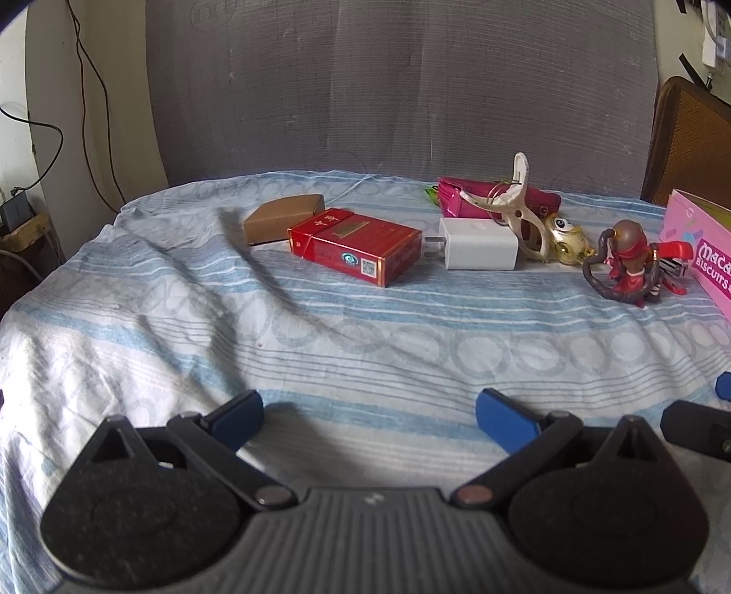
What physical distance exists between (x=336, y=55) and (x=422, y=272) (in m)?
0.328

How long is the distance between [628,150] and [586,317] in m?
0.375

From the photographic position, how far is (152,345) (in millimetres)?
168

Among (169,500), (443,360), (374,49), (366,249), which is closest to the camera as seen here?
(169,500)

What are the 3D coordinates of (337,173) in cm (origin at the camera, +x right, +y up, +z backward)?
(-4.7, 18.4, -42.0)

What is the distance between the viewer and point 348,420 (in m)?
0.142

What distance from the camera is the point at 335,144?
1.387 ft

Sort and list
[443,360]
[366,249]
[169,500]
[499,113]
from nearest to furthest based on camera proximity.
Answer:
[169,500] < [443,360] < [366,249] < [499,113]

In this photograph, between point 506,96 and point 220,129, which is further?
point 220,129

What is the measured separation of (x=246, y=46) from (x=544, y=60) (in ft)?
1.299

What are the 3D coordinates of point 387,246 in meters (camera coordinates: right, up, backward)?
(0.009, 0.044, -0.224)

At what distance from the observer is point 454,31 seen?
12.03 inches

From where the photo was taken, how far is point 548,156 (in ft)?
1.287

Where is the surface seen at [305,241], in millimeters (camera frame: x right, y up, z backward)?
(-50, 54, -244)

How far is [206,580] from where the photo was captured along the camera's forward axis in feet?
0.110

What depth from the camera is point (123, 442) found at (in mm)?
68

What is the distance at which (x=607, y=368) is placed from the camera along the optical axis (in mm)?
159

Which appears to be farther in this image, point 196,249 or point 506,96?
point 506,96

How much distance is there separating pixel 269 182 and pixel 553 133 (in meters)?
0.393

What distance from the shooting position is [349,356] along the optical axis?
17.2cm

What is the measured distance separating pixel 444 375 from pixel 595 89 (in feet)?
1.503

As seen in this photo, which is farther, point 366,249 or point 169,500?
point 366,249

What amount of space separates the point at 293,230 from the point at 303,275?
0.120 feet
